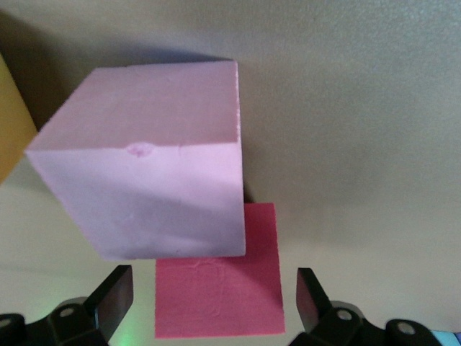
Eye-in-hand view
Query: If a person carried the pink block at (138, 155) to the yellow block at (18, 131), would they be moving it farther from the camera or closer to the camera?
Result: farther
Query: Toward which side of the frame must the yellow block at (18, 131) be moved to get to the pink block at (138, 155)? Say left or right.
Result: right
